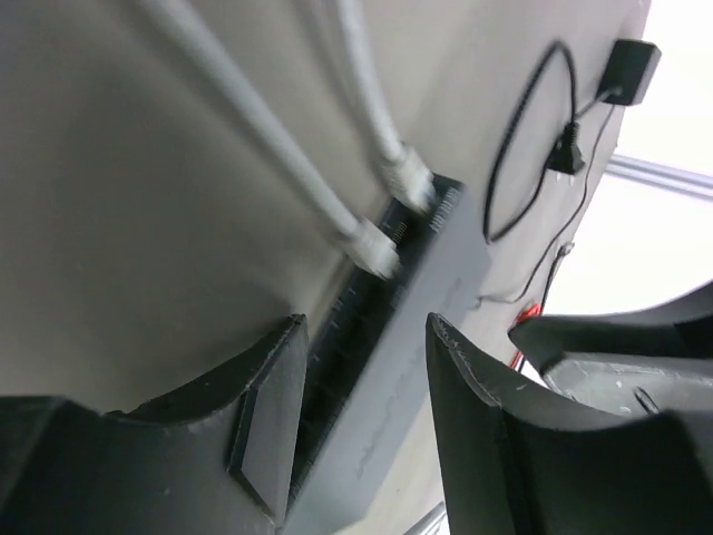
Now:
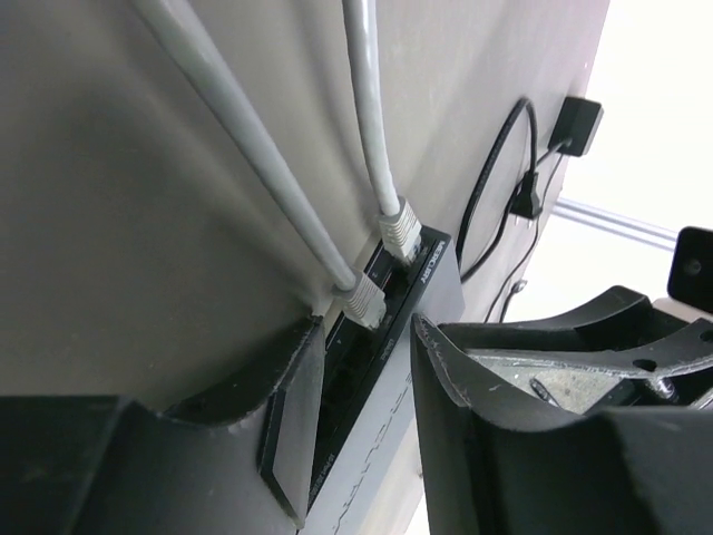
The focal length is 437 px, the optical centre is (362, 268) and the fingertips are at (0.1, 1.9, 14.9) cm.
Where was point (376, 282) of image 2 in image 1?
[387, 233]
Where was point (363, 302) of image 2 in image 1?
[371, 250]
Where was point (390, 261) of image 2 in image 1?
[403, 212]
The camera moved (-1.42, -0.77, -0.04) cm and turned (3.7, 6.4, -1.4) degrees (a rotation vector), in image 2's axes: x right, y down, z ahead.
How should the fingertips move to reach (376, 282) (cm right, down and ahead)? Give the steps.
Same point in image 1: (387, 233)
Lens distortion: small
With the camera's turn undone = (387, 233) rotated by (-3.7, -6.4, 1.4) degrees = (339, 261)
Disparity in x = 339 − 376 = -37 px
Pixels from centre = 339 − 362 = -23 px
Depth = (focal length × move right − pixels from centre × move ahead) / disparity = (437 × (-1.42) − (-23) × (-0.04)) / (-37) = (-620.54 − 0.92) / (-37) = -621.46 / (-37) = 16.8 cm
Right of the camera = (x − centre x) × depth / focal length = (376 − 362) × 16.8 / 437 = 0.5 cm
Down from the camera = (y − centre y) × depth / focal length = (282 − 268) × 16.8 / 437 = 0.5 cm
Offset = (right, down, depth) − fingertips = (0.5, 0.5, 16.8) − (0.1, 1.9, 14.9) = (0.4, -1.4, 1.9) cm
Is that point where the fingertips would close? no
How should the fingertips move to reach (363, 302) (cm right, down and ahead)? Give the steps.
Same point in image 1: (371, 250)
Lens distortion: small
With the camera's turn undone = (371, 250) rotated by (-3.7, -6.4, 1.4) degrees = (322, 278)
Disparity in x = 322 − 363 = -41 px
Pixels from centre = 322 − 362 = -40 px
Depth = (focal length × move right − pixels from centre × move ahead) / disparity = (437 × (-1.42) − (-40) × (-0.04)) / (-41) = (-620.54 − 1.6) / (-41) = -622.14 / (-41) = 15.2 cm
Right of the camera = (x − centre x) × depth / focal length = (363 − 362) × 15.2 / 437 = 0.0 cm
Down from the camera = (y − centre y) × depth / focal length = (302 − 268) × 15.2 / 437 = 1.2 cm
Offset = (right, down, depth) − fingertips = (0.0, 1.2, 15.2) − (0.1, 1.9, 14.9) = (-0.1, -0.7, 0.3) cm
Is that point where the fingertips would close? maybe
